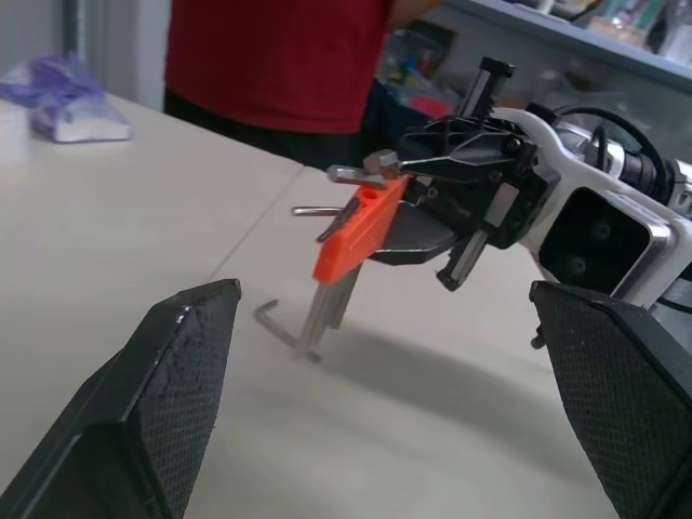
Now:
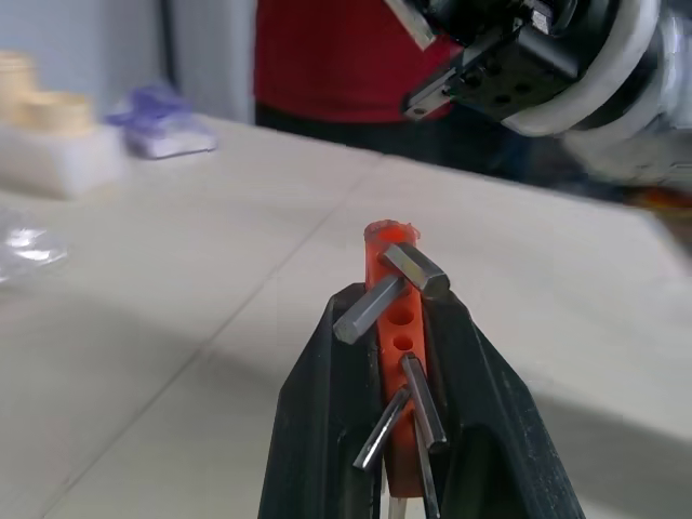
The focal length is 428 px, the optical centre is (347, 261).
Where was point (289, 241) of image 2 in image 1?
[218, 252]
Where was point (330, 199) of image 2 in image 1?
[256, 209]
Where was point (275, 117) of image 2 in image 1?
[189, 109]
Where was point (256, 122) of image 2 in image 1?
[166, 110]
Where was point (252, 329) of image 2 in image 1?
hidden
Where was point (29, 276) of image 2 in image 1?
out of view
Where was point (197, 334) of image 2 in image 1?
hidden
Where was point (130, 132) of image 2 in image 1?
[33, 109]
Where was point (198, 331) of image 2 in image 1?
hidden
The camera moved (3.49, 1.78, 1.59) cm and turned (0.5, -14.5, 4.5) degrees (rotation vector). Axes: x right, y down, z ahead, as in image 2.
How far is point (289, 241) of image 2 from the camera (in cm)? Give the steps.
Same point in image 1: (218, 252)
Lens distortion: small
Without the rotation = (218, 252) rotated by (-0.5, 14.5, -4.5) degrees = (330, 262)
Disparity in x = 330 − 289 = 41 px
Pixels from centre = 330 − 347 = -17 px
Depth = (focal length × move right − pixels from centre × move ahead) ÷ disparity = (428 × 3.49 − (-17) × 1.59) ÷ 41 = (1493.72 − (-27.03)) ÷ 41 = 1520.75 ÷ 41 = 37.1 cm
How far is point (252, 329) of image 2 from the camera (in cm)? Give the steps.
Same point in image 1: hidden, so can't triangulate
Estimated depth ≈ 27.7 cm
